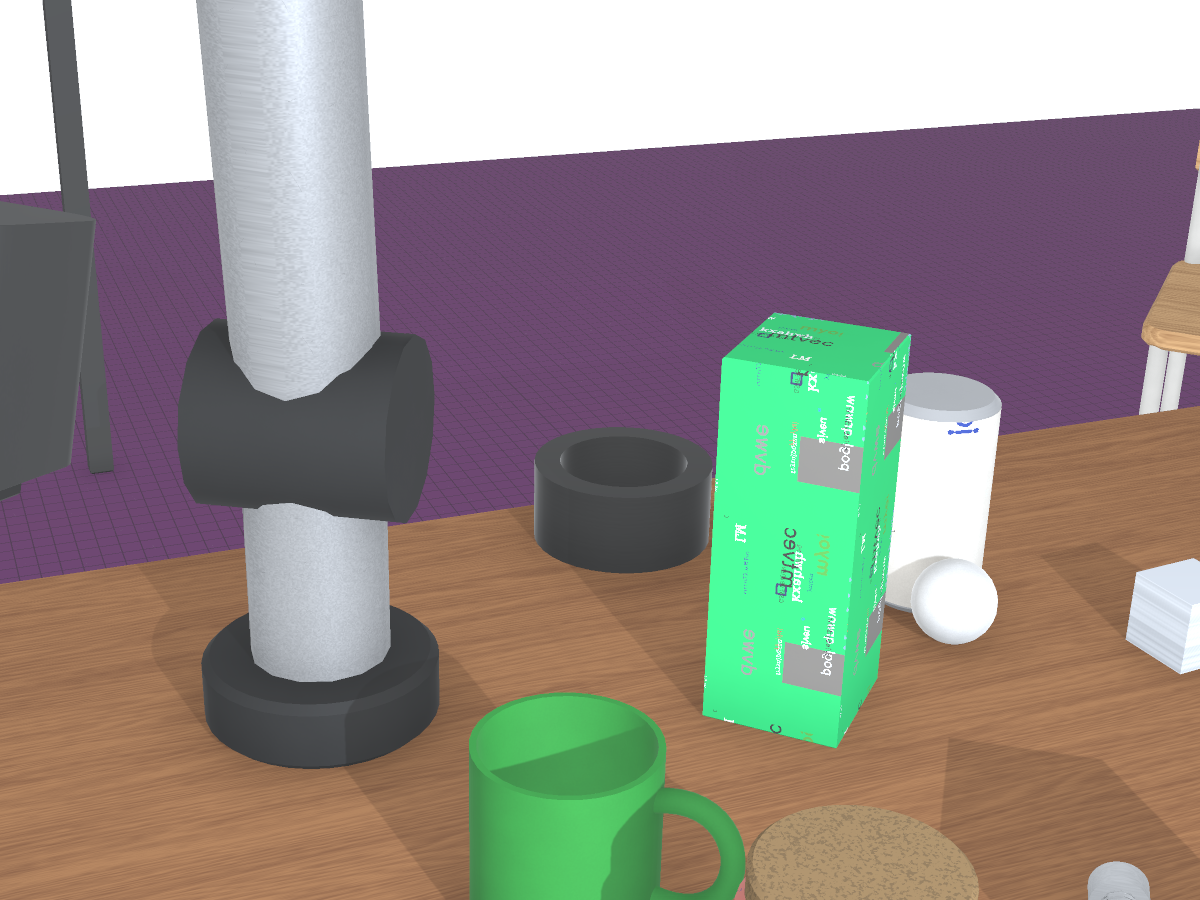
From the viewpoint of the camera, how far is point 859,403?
0.78 meters

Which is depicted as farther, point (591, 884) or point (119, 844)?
point (119, 844)

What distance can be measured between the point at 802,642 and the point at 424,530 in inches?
12.07

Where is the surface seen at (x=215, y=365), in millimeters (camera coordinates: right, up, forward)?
(-170, 37, 777)

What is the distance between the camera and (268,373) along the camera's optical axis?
0.77 metres

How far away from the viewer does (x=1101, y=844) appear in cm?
78.2

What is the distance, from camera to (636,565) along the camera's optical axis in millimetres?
1013

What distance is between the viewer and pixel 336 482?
773 mm

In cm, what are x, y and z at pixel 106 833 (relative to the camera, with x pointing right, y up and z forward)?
(-21.7, -16.9, 77.1)

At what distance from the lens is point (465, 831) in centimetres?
77.9

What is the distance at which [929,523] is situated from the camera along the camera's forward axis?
952 millimetres

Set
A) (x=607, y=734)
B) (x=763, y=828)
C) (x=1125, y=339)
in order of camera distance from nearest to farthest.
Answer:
1. (x=607, y=734)
2. (x=763, y=828)
3. (x=1125, y=339)

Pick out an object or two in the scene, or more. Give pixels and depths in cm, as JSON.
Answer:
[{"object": "can", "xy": [941, 477], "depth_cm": 94.1}]

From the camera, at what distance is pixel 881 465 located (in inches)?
32.57

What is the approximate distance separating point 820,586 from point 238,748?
28.4 cm

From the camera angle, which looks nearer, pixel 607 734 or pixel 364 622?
pixel 607 734

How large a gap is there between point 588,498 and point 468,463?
2.25m

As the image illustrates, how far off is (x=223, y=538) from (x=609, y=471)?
6.381ft
